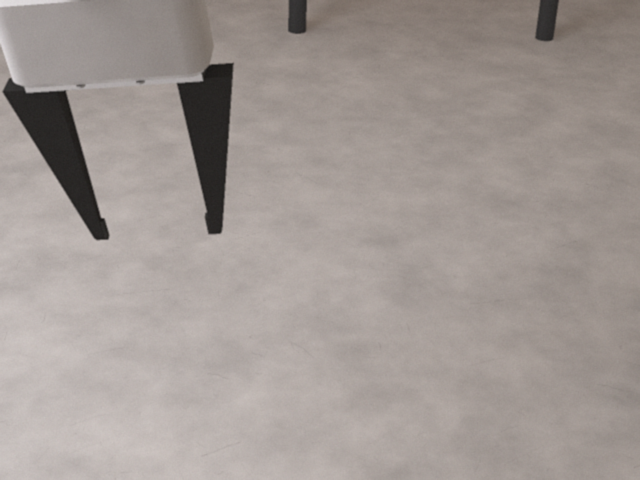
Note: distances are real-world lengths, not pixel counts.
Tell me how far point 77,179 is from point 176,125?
2.215ft

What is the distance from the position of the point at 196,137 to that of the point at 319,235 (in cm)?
47.4

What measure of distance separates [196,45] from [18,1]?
0.311 feet

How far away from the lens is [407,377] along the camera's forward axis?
2.910 ft

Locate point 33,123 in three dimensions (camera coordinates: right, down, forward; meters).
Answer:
(-0.167, -0.068, 0.621)

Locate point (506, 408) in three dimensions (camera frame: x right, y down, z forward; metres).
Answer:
(0.150, 0.136, 0.855)

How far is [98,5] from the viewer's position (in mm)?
554

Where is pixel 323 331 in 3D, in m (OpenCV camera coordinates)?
(0.003, 0.081, 0.941)

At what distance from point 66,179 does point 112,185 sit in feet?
1.73

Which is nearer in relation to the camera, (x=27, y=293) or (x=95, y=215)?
(x=95, y=215)

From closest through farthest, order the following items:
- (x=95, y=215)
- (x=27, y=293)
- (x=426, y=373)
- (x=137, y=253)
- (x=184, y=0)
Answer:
1. (x=184, y=0)
2. (x=95, y=215)
3. (x=426, y=373)
4. (x=27, y=293)
5. (x=137, y=253)

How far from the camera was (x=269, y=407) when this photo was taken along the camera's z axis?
84.8 cm

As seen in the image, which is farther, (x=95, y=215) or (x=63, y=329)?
(x=63, y=329)

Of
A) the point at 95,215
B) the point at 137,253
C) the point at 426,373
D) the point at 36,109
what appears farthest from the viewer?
the point at 137,253

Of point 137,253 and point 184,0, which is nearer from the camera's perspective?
point 184,0

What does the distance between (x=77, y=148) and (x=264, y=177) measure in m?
0.57

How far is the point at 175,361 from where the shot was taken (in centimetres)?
89.7

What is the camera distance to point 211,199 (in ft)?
2.15

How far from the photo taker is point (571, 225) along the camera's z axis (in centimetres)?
112.2

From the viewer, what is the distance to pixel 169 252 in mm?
1051

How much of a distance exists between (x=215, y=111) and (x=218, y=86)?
0.057ft

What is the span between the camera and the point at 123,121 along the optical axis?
1320 mm

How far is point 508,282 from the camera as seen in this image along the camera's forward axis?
1.02 meters
